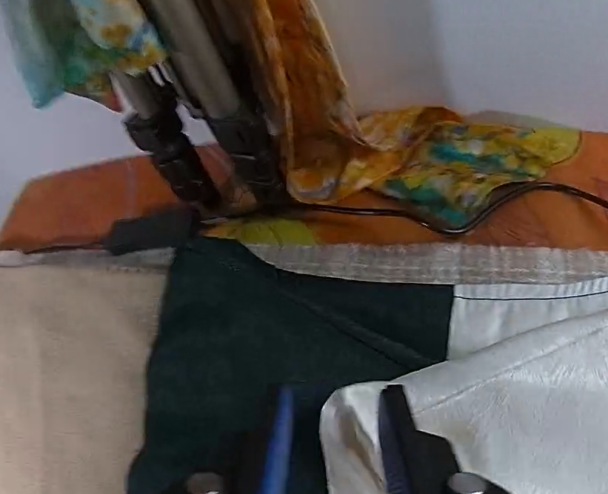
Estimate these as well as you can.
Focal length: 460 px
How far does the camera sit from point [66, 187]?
Estimated at 32.8 cm.
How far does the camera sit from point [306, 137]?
Estimated at 23.3 cm.
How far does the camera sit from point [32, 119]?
Estimated at 33.5 cm.
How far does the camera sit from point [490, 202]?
Estimated at 18.7 cm.
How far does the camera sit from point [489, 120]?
Estimated at 21.1 cm.
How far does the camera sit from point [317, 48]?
Estimated at 19.7 cm.
